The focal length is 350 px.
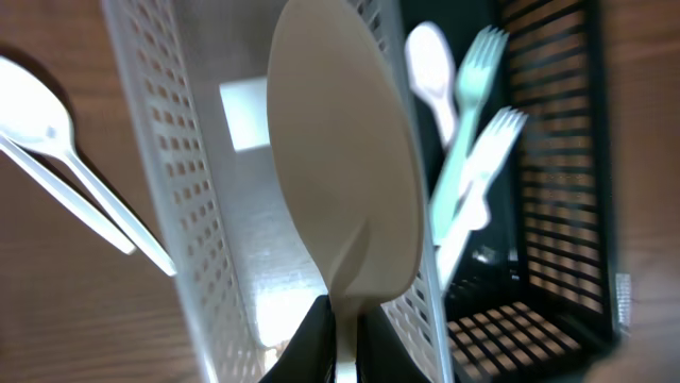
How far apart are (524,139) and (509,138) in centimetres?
1.1

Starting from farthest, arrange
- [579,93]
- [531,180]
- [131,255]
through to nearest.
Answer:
[531,180], [131,255], [579,93]

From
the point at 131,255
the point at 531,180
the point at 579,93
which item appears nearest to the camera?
the point at 579,93

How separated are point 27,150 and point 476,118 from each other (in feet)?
1.00

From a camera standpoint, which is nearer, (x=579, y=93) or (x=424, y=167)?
(x=579, y=93)

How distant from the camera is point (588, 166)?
0.22m

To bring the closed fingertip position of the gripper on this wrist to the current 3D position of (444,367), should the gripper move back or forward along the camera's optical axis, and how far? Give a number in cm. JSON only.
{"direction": "forward", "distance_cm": 9.5}

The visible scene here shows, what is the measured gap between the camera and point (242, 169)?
23.9 centimetres

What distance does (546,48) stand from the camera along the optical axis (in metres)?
0.23

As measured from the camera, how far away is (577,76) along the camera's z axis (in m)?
0.21

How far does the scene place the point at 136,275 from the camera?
0.24 meters

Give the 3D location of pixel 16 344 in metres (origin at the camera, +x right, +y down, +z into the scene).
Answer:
(-0.216, 0.101, 0.227)

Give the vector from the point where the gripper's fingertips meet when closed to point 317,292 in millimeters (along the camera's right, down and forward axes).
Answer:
(-18, 42, 165)

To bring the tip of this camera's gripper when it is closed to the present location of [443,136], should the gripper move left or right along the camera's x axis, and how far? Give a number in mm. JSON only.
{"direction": "right", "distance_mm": 77}

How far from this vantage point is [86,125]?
0.22 meters

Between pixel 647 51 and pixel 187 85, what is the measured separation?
382mm

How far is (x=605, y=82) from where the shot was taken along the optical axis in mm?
199

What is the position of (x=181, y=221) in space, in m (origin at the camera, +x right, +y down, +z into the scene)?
(-0.078, 0.014, 0.166)

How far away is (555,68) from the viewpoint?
0.22 m

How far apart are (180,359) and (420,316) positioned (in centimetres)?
17.8

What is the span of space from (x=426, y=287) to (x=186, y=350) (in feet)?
0.60

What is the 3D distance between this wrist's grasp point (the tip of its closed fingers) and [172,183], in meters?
0.11

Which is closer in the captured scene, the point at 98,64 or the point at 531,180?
the point at 98,64

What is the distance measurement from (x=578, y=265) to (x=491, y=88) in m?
0.14

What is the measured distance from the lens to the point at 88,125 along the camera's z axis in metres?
0.22

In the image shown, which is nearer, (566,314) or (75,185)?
(75,185)

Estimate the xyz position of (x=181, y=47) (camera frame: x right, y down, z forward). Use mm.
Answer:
(-105, -94, 224)
